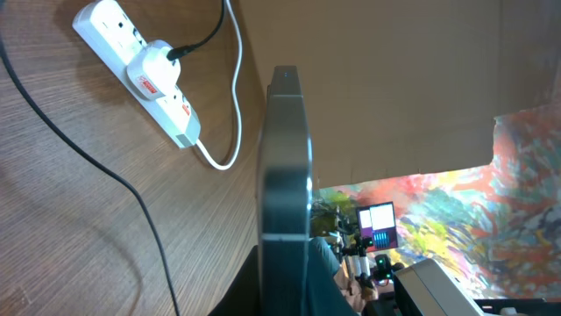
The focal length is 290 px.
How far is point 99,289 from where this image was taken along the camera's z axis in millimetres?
275

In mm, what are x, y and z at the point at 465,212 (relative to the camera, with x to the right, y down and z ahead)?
(1666, 486, 2536)

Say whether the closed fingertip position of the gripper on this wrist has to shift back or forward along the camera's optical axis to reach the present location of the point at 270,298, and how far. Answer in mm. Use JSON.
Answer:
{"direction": "back", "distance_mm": 35}

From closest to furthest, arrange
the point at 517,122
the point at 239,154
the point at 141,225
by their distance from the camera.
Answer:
the point at 141,225, the point at 239,154, the point at 517,122

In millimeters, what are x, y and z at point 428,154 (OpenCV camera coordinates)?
(466, -13, 894)

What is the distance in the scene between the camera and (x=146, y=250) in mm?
340

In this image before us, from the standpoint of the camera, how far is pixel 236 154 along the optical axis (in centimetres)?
60.5

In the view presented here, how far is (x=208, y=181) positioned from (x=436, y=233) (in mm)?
2744

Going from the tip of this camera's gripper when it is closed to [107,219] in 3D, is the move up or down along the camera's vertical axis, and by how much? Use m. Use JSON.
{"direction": "down", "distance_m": 0.029}

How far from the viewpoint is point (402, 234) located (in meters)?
2.69

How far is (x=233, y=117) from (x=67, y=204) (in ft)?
1.39

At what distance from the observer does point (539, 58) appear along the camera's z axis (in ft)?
2.41

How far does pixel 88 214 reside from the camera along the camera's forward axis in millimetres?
276

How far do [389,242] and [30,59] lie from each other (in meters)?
2.73

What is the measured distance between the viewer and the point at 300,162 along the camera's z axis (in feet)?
0.18

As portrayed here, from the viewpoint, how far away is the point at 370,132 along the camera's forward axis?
0.89m

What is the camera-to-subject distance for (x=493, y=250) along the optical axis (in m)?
2.62

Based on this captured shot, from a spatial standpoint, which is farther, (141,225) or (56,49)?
(141,225)

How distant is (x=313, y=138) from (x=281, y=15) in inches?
14.88

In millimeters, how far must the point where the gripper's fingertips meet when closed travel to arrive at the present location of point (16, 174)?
246

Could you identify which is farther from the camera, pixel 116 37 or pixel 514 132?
pixel 514 132

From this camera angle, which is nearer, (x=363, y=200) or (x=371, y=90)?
(x=371, y=90)

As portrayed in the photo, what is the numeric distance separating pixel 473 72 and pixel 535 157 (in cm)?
215.0

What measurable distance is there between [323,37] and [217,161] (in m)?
0.49

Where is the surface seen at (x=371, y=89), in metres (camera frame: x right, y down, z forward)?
(0.265, -0.205, 0.834)

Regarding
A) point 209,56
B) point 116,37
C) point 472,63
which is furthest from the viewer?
point 472,63

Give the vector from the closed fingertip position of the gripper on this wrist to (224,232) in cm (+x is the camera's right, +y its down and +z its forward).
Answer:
(-10.4, 10.3, 43.5)
